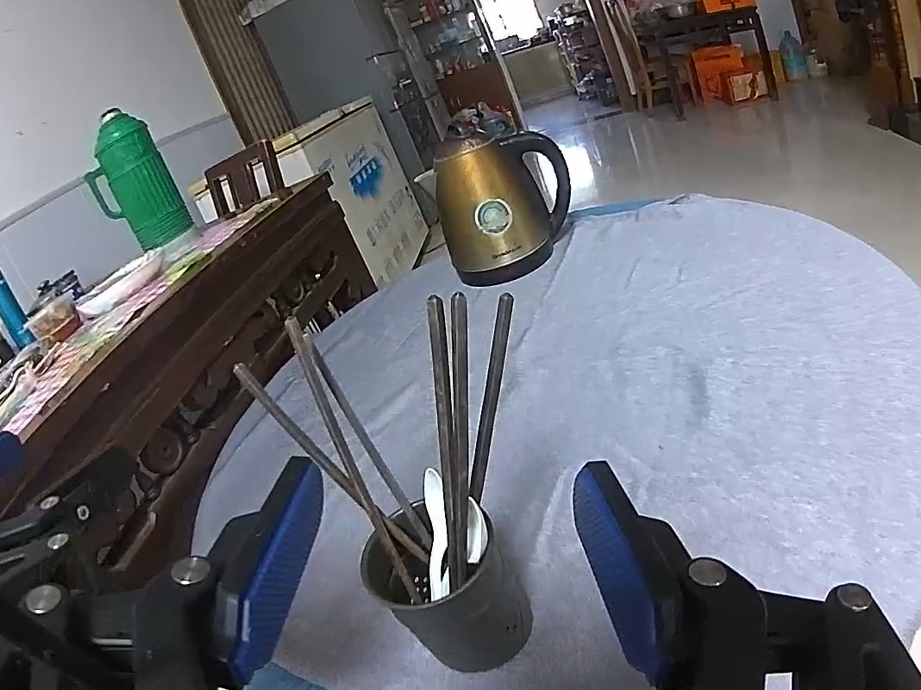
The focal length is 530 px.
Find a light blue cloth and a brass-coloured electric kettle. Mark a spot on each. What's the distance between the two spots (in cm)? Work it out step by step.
Light blue cloth: at (772, 391), depth: about 39.3 cm
Brass-coloured electric kettle: at (499, 224), depth: about 72.9 cm
Gap in the image plane: about 28.6 cm
Depth gap = 72.9 - 39.3 = 33.6 cm
Total distance = sqrt(gap in the image plane^2 + depth gap^2) = sqrt(28.6^2 + 33.6^2) = 44.1 cm
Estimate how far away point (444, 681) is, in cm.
29.1
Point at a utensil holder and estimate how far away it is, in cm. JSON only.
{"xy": [475, 628], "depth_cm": 26.8}
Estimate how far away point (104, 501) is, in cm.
15.2
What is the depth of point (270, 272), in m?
0.868
